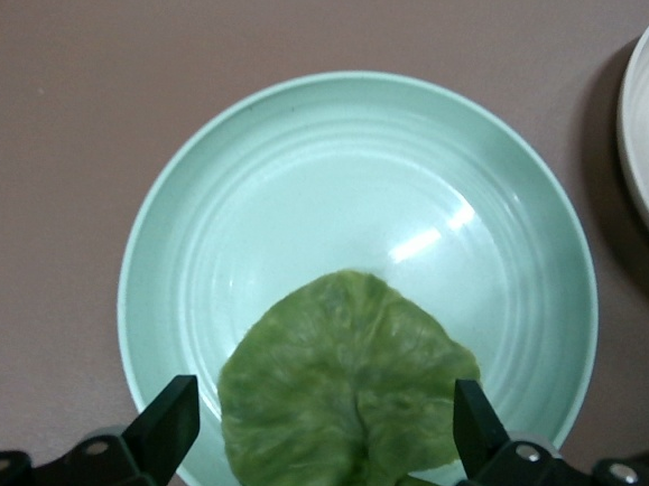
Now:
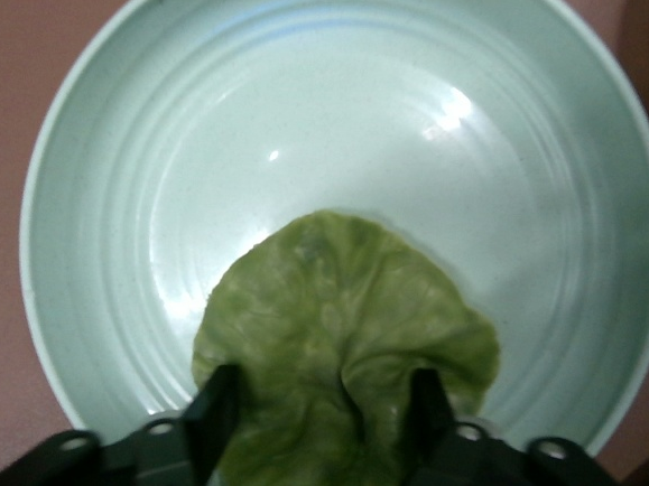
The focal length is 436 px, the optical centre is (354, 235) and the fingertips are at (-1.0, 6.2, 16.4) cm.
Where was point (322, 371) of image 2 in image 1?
[333, 396]
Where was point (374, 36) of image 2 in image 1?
[393, 146]
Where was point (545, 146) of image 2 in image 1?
[512, 234]
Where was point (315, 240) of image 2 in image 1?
[336, 292]
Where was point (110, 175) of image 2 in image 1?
[187, 225]
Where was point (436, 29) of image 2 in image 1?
[437, 143]
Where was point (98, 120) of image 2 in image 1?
[185, 185]
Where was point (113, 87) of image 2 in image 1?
[200, 163]
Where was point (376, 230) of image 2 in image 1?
[384, 285]
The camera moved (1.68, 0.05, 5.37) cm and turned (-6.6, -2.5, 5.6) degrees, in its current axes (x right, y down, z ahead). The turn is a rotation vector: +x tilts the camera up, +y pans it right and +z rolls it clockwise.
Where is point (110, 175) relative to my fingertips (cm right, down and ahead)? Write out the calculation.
Match in image 1: (187, 225)
Lens distortion: small
Corrected for the turn = (187, 225) rotated by (6.6, 2.5, -5.6) degrees = (205, 190)
Disparity in x = 205 - 110 = 95 px
Pixels from centre = 205 - 354 = -149 px
Depth = (focal length * move right - pixels from centre * move ahead) / disparity = (436 * 1.68 - (-149) * 5.37) / 95 = (732.48 - (-800.13)) / 95 = 1532.61 / 95 = 16.1 cm
Right of the camera = (x - centre x) * depth / focal length = (110 - 354) * 16.1 / 436 = -9.0 cm
Down from the camera = (y - centre y) * depth / focal length = (175 - 235) * 16.1 / 436 = -2.2 cm
Offset = (right, down, depth) - fingertips = (-9.0, -2.2, 16.1) - (-1.0, 6.2, 16.4) = (-8.0, -8.4, -0.3) cm
Between the fingers? no
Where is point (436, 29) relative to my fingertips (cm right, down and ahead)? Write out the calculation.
Match in image 1: (437, 143)
Lens distortion: small
Corrected for the turn = (437, 143) rotated by (6.6, 2.5, -5.6) degrees = (448, 79)
Disparity in y = 79 - 29 = 50 px
Pixels from centre = 79 - 235 = -156 px
Depth = (focal length * move down - pixels from centre * move ahead) / disparity = (436 * 0.05 - (-156) * 5.37) / 50 = (21.8 - (-837.72)) / 50 = 859.52 / 50 = 17.2 cm
Right of the camera = (x - centre x) * depth / focal length = (436 - 354) * 17.2 / 436 = 3.2 cm
Down from the camera = (y - centre y) * depth / focal length = (29 - 235) * 17.2 / 436 = -8.1 cm
Offset = (right, down, depth) - fingertips = (3.2, -8.1, 17.2) - (-1.0, 6.2, 16.4) = (4.2, -14.3, 0.8) cm
Between the fingers? no
